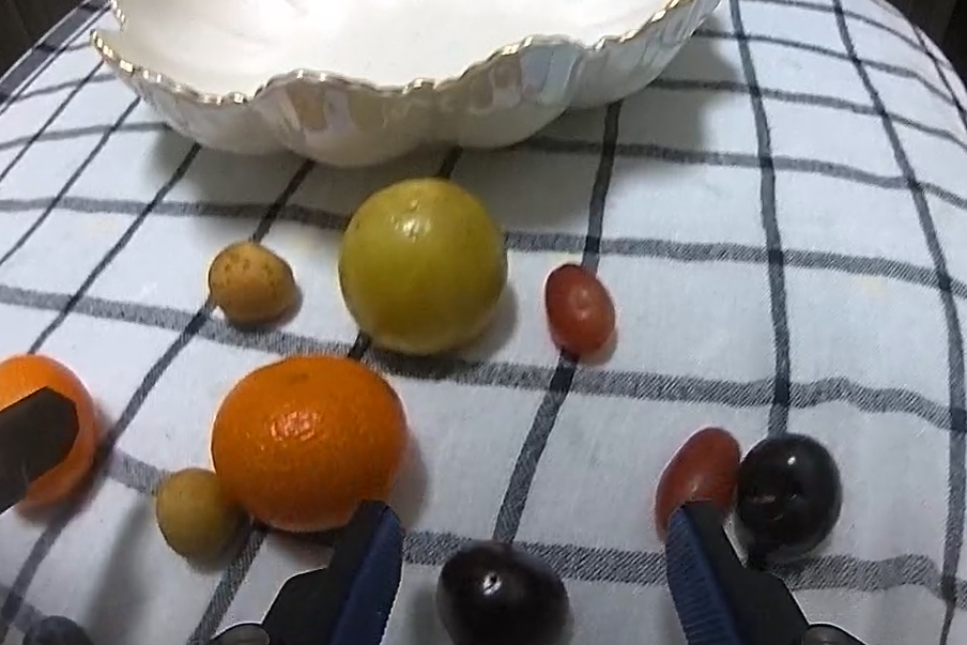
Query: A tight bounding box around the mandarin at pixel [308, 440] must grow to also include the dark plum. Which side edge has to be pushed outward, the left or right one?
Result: Right
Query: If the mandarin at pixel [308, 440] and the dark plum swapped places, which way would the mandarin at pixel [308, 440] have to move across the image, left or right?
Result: Right
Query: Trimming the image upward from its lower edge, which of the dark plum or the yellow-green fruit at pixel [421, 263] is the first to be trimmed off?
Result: The dark plum
